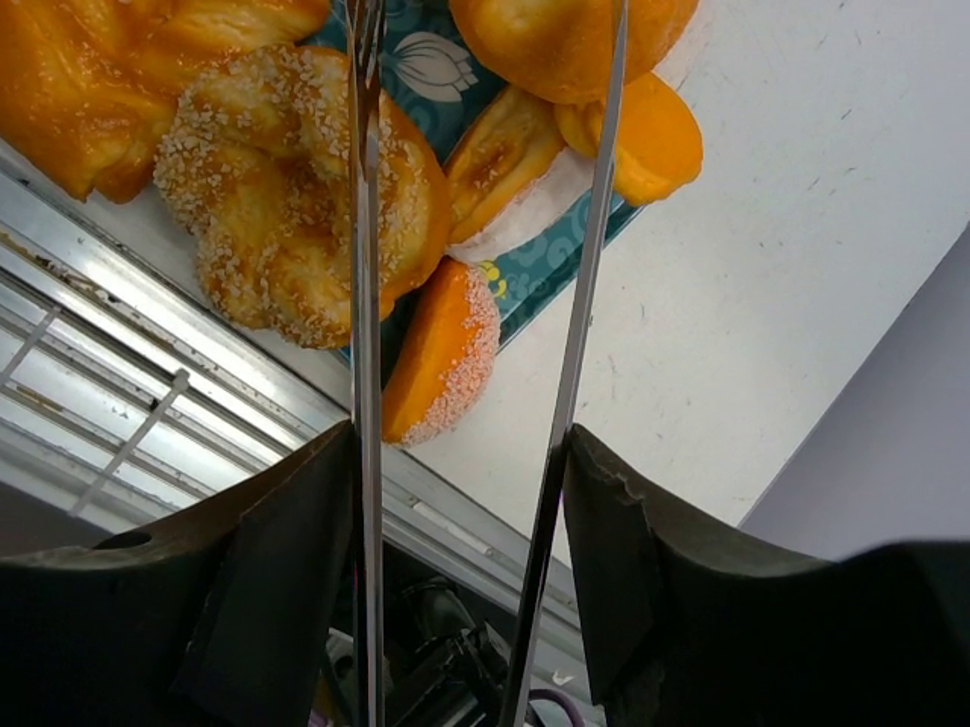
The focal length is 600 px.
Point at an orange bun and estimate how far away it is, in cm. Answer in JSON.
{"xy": [443, 371], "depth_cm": 32.3}
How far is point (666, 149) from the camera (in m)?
0.275
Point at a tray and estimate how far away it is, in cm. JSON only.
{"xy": [435, 79], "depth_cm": 33.8}
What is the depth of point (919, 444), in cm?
53.1
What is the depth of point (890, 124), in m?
0.498
